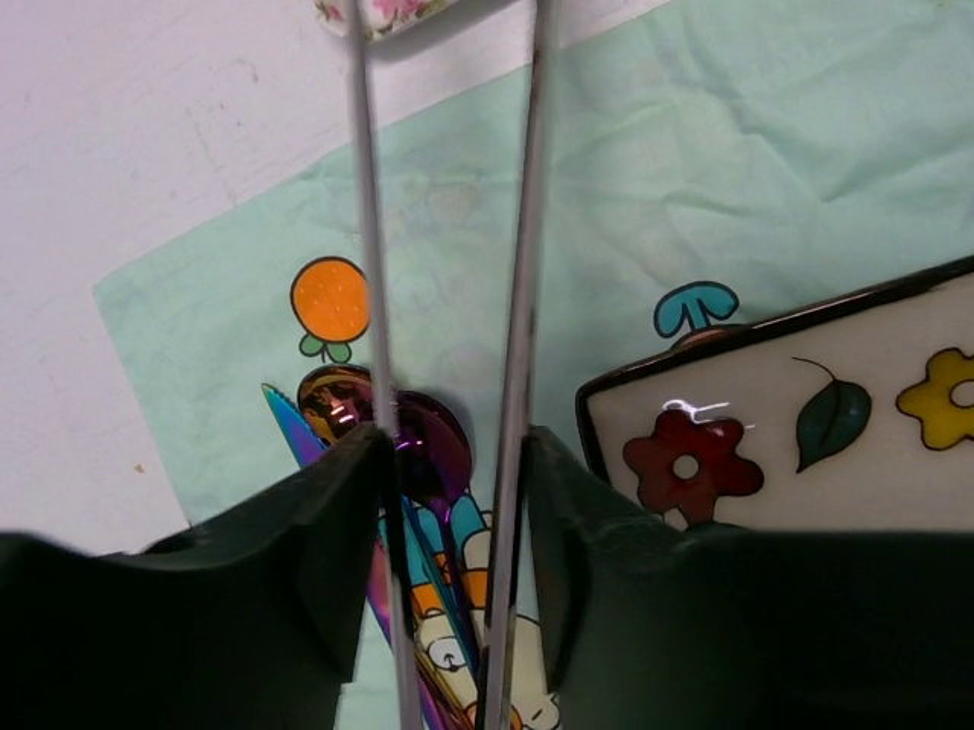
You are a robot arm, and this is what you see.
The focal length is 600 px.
Prompt: The gripper needs to line up with the flowered plate seen at [824, 417]; what side-to-side move does that take?
A) left: 11cm B) right: 11cm
Response: B

Prompt: The flowered plate seen at [824, 417] — how far ahead of the fingertips along the approach axis?
A) 4cm B) 2cm C) 6cm D) 10cm
Response: B

